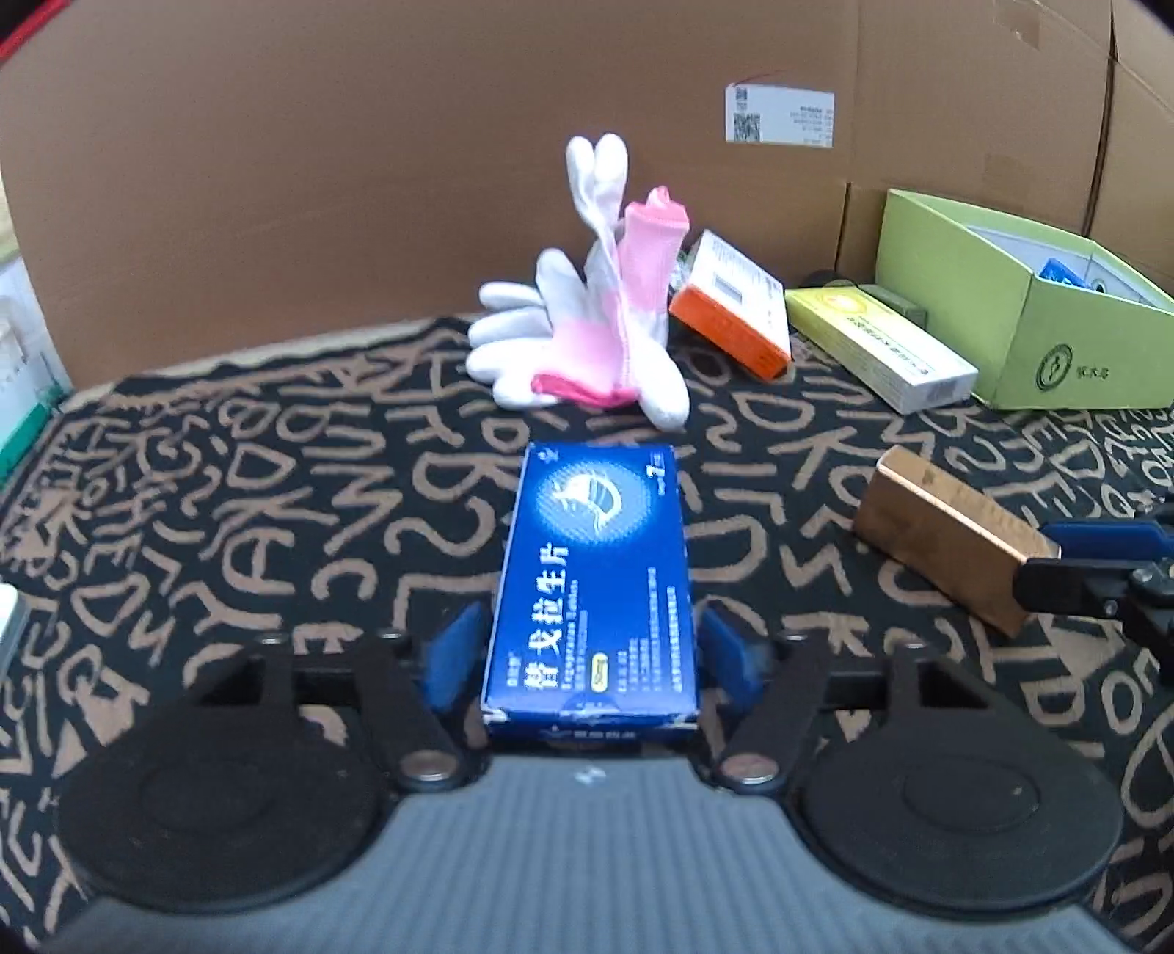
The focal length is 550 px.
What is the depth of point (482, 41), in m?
0.23
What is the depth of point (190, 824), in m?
0.04
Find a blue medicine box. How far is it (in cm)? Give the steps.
Location: (599, 580)
Endpoints: (498, 587), (690, 587)
Span in the image = 690 - 498 = 192 px
Actual span: about 5.2 cm
Distance from the camera = focal length * actual span / span in the image = 550 * 5.2 / 192 = 14.9 cm
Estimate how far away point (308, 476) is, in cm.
22.2
